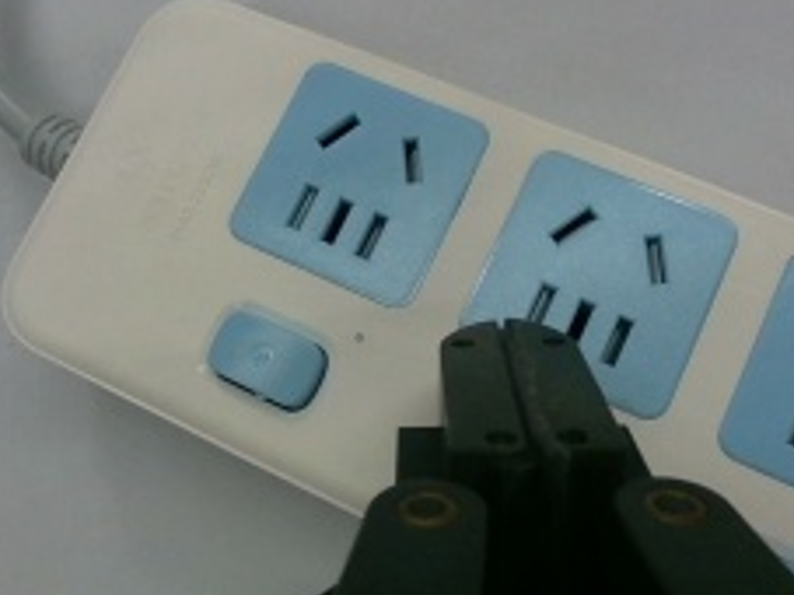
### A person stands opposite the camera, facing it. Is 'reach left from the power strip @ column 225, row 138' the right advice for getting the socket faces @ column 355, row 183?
yes

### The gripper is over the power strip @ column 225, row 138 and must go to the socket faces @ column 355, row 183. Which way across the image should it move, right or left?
right

